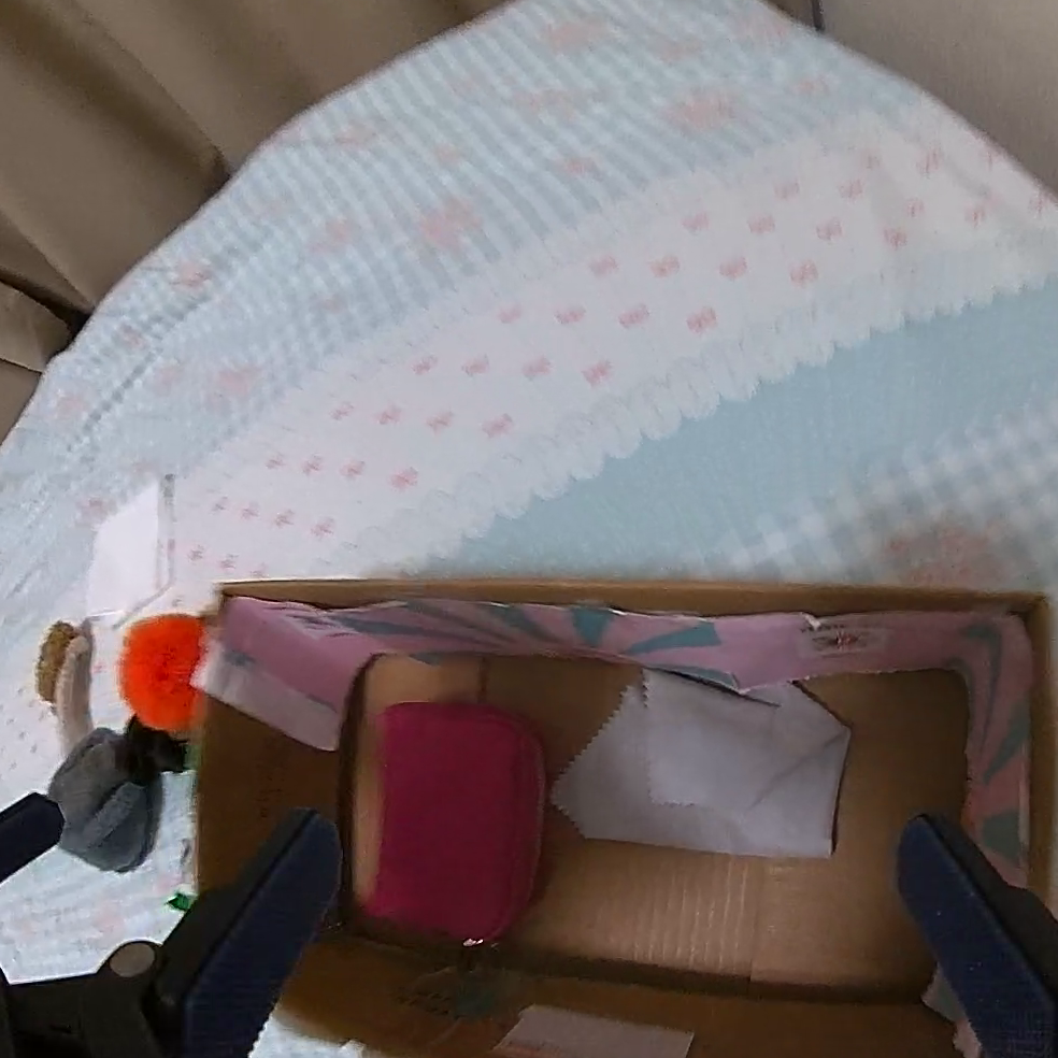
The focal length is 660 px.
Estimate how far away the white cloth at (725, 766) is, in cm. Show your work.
Physical span ≈ 10.7 cm
Opposite edges: (584, 750), (839, 780)
Span in the image = sqrt((839 - 584)^2 + (780 - 750)^2) = 257 px
Depth = focal length * physical span / span in the image = 660 * 10.7 / 257 = 27.5 cm
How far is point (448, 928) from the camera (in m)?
0.24
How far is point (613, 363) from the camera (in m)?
0.32
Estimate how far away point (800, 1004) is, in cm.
21.5
